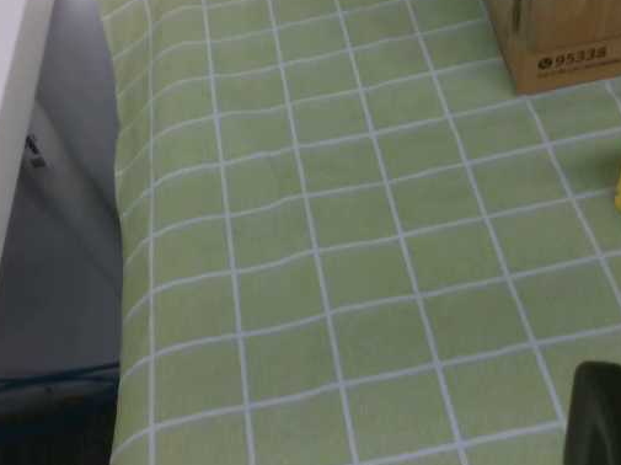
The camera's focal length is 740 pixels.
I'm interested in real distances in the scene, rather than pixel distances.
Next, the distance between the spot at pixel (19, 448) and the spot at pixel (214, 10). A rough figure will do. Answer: 96 cm
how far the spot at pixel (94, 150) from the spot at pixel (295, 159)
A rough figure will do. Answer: 39 cm
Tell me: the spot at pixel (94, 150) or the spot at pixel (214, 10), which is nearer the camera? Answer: the spot at pixel (214, 10)
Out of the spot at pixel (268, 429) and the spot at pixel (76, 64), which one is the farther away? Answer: the spot at pixel (76, 64)
